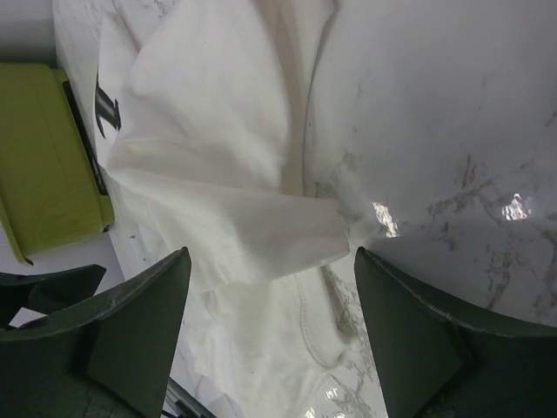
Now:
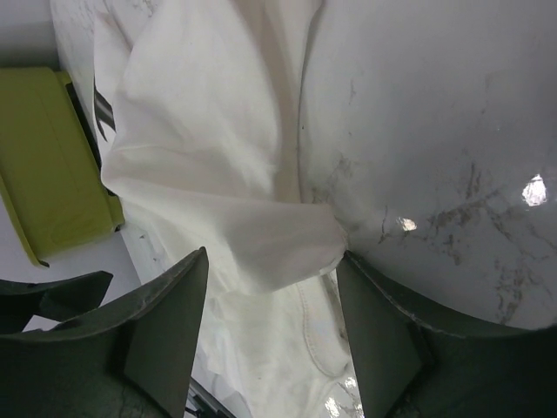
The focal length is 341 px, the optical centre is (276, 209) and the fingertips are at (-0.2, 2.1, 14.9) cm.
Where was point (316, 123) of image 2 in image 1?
[323, 120]
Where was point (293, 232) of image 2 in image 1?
[298, 220]
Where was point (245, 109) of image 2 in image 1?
[256, 105]
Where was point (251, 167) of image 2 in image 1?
[259, 160]
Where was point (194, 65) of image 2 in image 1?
[206, 63]
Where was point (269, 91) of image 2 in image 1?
[280, 89]
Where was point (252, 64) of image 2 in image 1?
[265, 62]
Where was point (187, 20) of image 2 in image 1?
[201, 20]
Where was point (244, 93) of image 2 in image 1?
[256, 90]
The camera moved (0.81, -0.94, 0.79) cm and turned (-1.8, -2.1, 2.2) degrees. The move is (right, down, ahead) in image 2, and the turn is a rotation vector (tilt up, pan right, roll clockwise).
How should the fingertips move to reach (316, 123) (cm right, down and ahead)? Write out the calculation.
In image 1: (323, 120)
Lens distortion: small
Corrected for the turn = (323, 120) rotated by (1.8, 2.1, -2.2) degrees = (333, 106)
Shift in x = 333 - 316 = 17 px
Pixels from centre = 333 - 276 = 57 px
Depth = (focal length * move right - pixels from centre * move ahead) / shift = (341 * 0.81 - 57 * 0.79) / 17 = (276.21 - 45.03) / 17 = 231.18 / 17 = 13.6 cm
Right of the camera = (x - centre x) * depth / focal length = (316 - 276) * 13.6 / 341 = 1.6 cm
Down from the camera = (y - centre y) * depth / focal length = (123 - 209) * 13.6 / 341 = -3.4 cm
From the fingertips = (right, down, depth) - fingertips = (1.6, -3.4, 13.6) - (-0.2, 2.1, 14.9) = (1.8, -5.5, -1.3) cm
Would closing now pinch that exact spot? no
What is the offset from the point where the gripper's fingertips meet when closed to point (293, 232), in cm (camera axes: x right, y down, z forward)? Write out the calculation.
In image 1: (298, 220)
Lens distortion: small
Corrected for the turn = (298, 220) rotated by (1.8, 2.1, -2.2) degrees = (311, 208)
Shift in y = 208 - 232 = -24 px
Pixels from centre = 208 - 209 = -1 px
Depth = (focal length * move down - pixels from centre * move ahead) / shift = (341 * (-0.94) - (-1) * 0.79) / (-24) = (-320.54 - (-0.79)) / (-24) = -319.75 / (-24) = 13.3 cm
Right of the camera = (x - centre x) * depth / focal length = (293 - 276) * 13.3 / 341 = 0.7 cm
Down from the camera = (y - centre y) * depth / focal length = (232 - 209) * 13.3 / 341 = 0.9 cm
From the fingertips = (right, down, depth) - fingertips = (0.7, 0.9, 13.3) - (-0.2, 2.1, 14.9) = (0.9, -1.2, -1.6) cm
Would closing now pinch that exact spot? no
